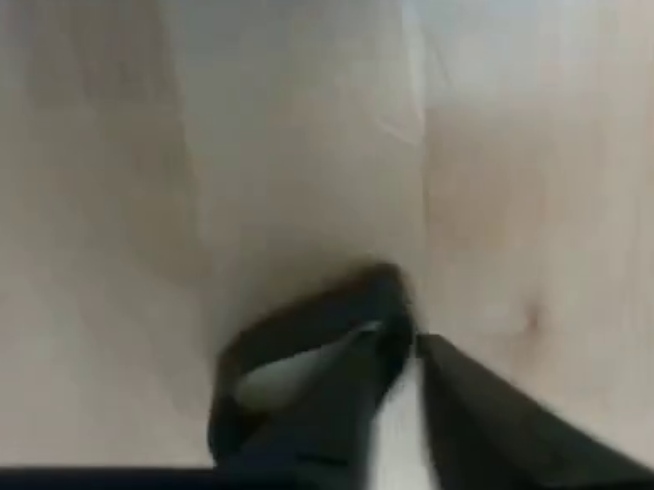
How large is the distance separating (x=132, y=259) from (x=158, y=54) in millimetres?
40

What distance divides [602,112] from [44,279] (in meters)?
0.116

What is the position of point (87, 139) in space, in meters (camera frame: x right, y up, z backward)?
(-0.044, 0.020, -0.103)

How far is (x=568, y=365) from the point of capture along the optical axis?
0.125 meters

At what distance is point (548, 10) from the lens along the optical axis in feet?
0.322

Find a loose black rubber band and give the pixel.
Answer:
[306,350]

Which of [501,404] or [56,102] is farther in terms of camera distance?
[56,102]

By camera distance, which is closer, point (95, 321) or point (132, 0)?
point (132, 0)

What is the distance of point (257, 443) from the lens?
0.062m

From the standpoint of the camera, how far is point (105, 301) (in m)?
0.115

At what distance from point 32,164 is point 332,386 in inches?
2.81

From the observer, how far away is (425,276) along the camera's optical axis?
11.6 cm

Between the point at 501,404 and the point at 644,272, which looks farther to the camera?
the point at 644,272

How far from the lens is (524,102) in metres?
0.104

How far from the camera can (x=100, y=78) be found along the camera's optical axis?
100 mm

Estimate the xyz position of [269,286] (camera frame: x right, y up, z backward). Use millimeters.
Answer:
(-12, -9, -115)

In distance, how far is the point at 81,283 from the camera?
0.113 metres

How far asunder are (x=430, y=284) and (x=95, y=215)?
0.069 m
